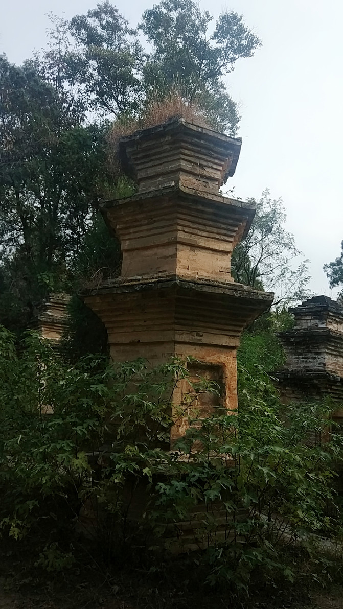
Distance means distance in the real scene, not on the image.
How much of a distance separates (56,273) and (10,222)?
84.4 inches

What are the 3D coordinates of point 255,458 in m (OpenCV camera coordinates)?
(0.63, 1.14, 3.61)

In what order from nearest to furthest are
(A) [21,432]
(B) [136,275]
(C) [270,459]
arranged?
(C) [270,459]
(A) [21,432]
(B) [136,275]

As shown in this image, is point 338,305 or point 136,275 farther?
point 338,305

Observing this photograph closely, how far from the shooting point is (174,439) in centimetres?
449

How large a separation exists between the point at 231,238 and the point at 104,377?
85.1 inches

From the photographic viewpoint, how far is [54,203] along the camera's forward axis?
12.4 m

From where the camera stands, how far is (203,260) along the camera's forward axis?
512 cm

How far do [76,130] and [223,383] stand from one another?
954 centimetres

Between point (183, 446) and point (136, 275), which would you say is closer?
point (183, 446)

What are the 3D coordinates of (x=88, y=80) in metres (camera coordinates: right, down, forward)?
(-2.58, -6.98, 15.12)

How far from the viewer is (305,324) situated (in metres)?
9.62

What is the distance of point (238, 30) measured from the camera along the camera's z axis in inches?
665

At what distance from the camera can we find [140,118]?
20.9 ft

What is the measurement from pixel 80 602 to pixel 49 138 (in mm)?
10869

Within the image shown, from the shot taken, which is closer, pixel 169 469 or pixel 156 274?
pixel 169 469

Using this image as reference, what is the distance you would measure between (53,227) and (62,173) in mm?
1377

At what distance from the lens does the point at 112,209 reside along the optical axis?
17.4 ft

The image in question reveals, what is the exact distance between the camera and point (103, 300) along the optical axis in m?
4.91

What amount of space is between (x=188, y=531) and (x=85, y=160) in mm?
9886

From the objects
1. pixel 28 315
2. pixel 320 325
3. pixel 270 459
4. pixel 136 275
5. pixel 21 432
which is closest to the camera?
pixel 270 459

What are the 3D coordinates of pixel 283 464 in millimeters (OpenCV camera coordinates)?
(883, 1255, 3812)

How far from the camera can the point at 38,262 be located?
12.3 m
